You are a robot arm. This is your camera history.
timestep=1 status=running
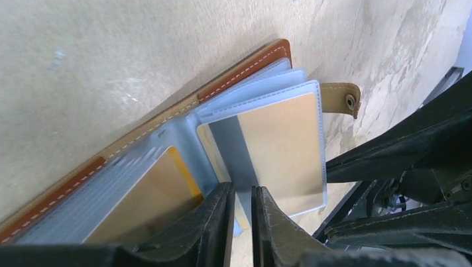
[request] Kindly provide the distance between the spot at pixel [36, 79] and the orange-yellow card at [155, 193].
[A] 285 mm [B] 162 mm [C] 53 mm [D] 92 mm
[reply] C
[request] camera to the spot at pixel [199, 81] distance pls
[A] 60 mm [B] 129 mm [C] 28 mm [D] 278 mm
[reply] B
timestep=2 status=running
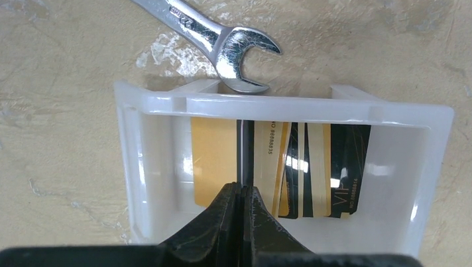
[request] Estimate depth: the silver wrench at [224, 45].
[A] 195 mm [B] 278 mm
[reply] A
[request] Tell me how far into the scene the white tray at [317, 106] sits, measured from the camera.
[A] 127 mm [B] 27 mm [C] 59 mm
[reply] A
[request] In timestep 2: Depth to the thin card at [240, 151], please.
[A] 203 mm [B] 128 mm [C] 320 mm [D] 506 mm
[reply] A
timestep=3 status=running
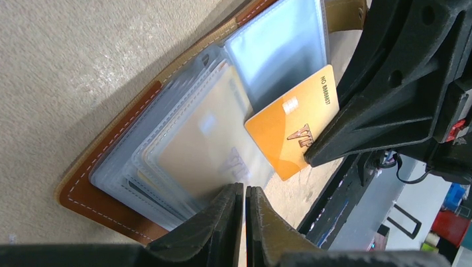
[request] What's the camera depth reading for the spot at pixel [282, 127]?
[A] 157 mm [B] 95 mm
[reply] A
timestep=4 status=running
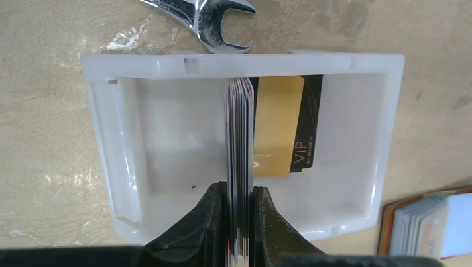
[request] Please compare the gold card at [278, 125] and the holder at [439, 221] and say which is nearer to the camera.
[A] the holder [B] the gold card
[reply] B
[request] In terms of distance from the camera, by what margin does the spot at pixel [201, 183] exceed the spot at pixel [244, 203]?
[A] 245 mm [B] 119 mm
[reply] B
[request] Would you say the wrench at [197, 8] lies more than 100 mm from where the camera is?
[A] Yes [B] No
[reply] A
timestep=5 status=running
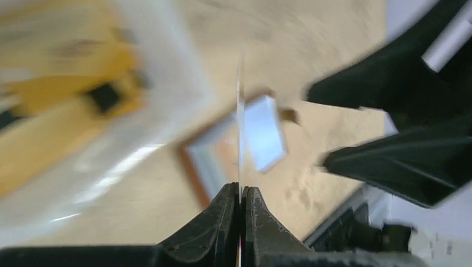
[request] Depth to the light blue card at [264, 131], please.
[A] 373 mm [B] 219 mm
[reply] A
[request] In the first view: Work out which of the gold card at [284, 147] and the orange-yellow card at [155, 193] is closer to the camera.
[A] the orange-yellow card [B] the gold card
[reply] A
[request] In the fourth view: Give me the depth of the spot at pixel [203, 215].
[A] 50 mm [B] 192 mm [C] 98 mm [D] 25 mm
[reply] C
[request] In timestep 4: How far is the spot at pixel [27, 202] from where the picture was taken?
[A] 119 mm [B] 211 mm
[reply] B
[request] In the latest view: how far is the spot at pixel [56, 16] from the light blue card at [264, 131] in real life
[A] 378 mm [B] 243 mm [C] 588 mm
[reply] B
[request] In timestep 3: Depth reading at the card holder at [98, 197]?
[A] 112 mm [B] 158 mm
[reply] A
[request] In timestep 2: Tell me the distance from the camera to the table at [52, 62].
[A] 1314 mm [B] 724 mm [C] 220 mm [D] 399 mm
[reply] C
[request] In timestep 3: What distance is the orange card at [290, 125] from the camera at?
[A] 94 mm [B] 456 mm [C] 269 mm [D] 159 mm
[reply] D
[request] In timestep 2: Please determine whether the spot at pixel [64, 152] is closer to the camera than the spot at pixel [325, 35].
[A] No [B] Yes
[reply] A
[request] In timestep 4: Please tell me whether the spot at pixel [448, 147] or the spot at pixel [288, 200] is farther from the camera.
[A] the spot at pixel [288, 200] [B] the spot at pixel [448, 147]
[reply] B
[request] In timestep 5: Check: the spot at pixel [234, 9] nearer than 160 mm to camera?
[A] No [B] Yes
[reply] A
